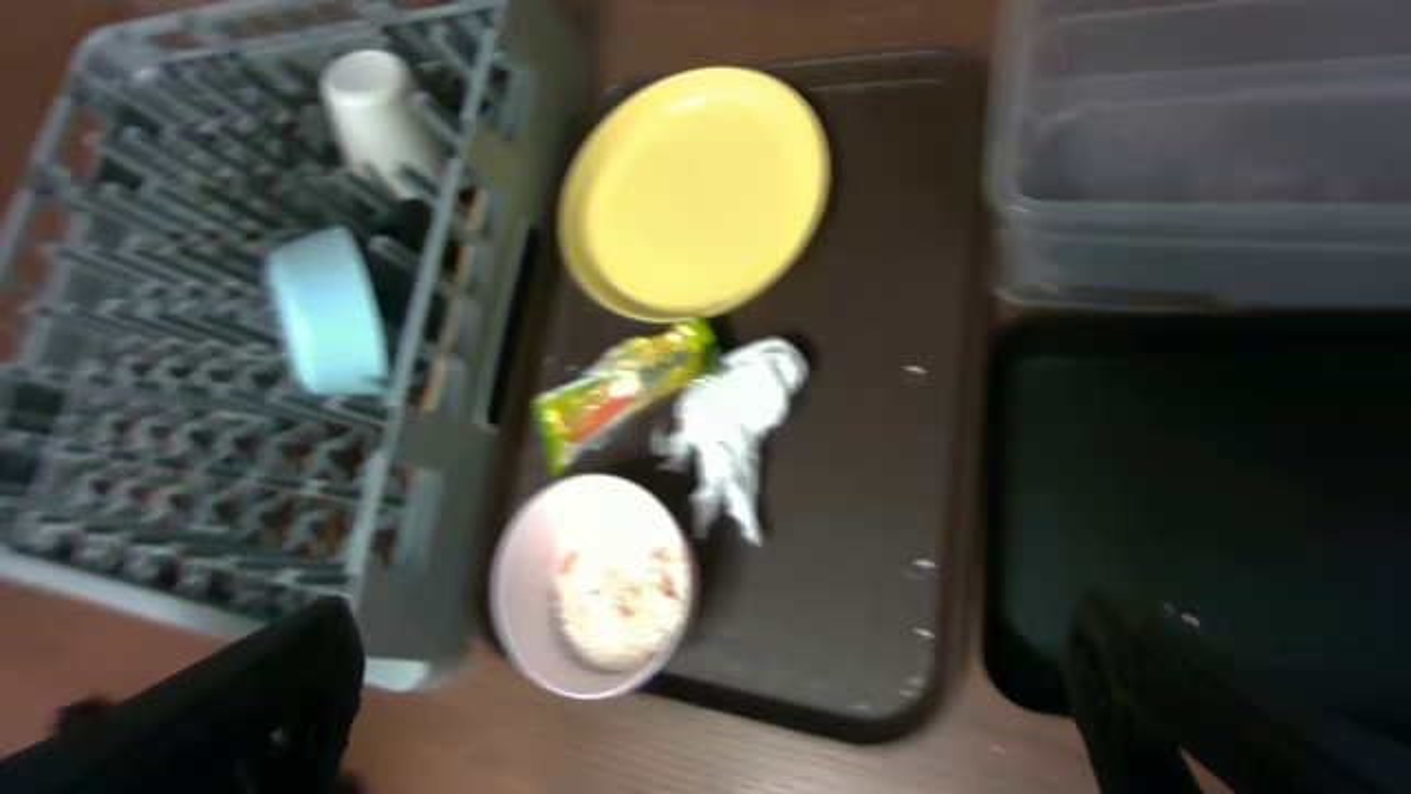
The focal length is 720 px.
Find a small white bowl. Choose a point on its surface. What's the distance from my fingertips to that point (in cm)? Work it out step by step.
Where the fingertips would meet: at (697, 657), depth ≈ 9.5 cm
Small white bowl: at (596, 508), depth ≈ 42.9 cm
Forward = object depth − fingertip depth = 42.9 − 9.5 = 33.4 cm
Right of the fingertips ≈ -6.1 cm
Down from the fingertips ≈ 3.4 cm
Straight-line distance = √(forward² + right² + down²) = √(33.4² + (-6.1)² + 3.4²) = 34.1 cm
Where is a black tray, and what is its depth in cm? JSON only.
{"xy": [810, 653], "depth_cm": 38.6}
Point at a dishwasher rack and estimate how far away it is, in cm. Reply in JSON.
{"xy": [217, 495], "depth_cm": 54.9}
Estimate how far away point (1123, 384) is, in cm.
36.4
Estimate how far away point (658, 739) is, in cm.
40.7
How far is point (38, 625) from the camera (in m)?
0.620
